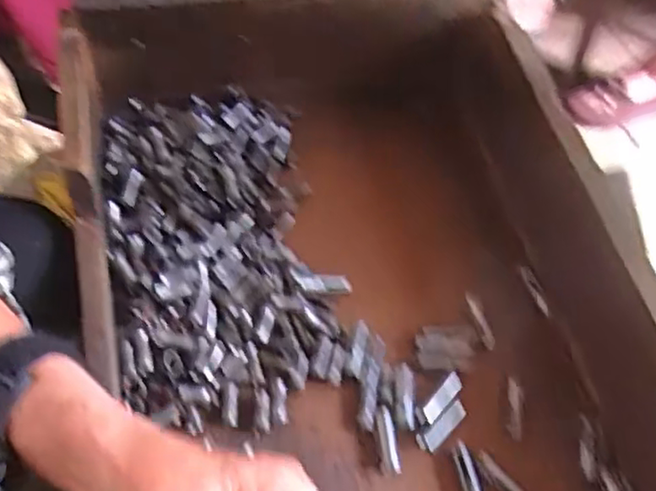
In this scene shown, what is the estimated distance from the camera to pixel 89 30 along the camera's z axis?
0.46m

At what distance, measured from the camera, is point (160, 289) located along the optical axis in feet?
1.33

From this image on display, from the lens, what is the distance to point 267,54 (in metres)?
0.50

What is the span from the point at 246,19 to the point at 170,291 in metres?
0.20

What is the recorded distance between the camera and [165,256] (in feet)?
1.38

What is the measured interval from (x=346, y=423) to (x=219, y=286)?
121mm

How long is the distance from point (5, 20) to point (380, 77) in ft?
1.68

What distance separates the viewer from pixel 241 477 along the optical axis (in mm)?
279

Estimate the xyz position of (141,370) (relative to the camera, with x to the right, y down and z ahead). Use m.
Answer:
(-0.115, 0.078, 0.389)

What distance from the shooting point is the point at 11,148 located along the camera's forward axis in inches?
28.41

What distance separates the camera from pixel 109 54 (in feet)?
1.58

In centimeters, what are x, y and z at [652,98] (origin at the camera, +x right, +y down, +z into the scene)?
(58.3, -26.2, 126.4)

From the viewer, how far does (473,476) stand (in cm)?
40.6

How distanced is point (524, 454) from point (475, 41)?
30.9 centimetres

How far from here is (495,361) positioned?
1.468 feet

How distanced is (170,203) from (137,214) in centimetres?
2.5

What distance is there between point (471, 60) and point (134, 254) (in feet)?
0.99

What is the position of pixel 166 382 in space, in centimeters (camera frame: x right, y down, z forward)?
(-10.1, 8.6, 39.6)
